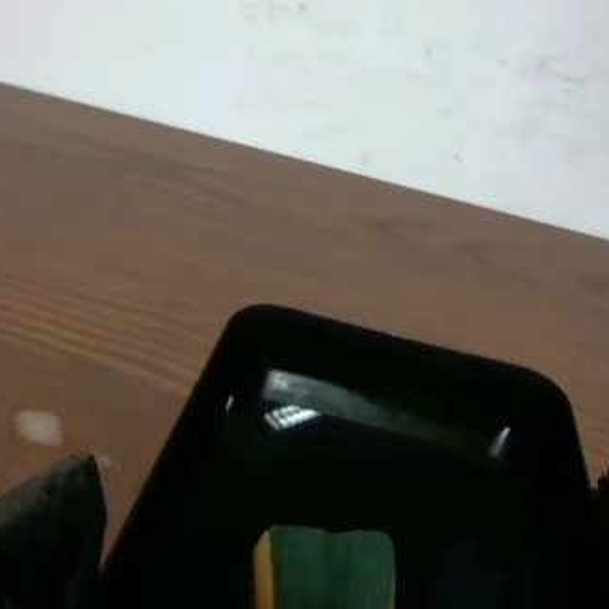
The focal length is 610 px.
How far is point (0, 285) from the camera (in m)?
0.370
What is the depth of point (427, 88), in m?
0.570
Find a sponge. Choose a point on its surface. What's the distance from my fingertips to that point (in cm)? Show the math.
Where the fingertips would meet: at (342, 488), depth ≈ 9.5 cm
Sponge: at (327, 569), depth ≈ 23.2 cm
Ahead = object depth - fingertip depth = 23.2 - 9.5 = 13.7 cm
Right of the fingertips ≈ -0.7 cm
Down from the fingertips ≈ 8.0 cm
Straight-line distance = √(ahead² + right² + down²) = √(13.7² + (-0.7)² + 8.0²) = 15.9 cm
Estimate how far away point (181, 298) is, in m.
0.400
